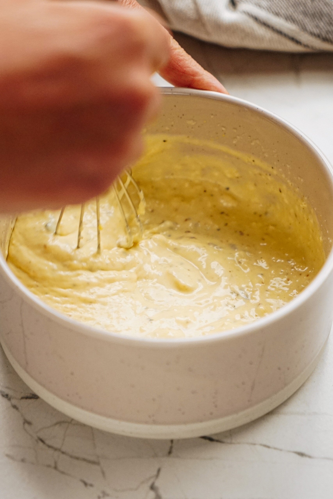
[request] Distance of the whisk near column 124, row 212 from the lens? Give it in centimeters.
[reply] It's about 45.2 centimeters away.
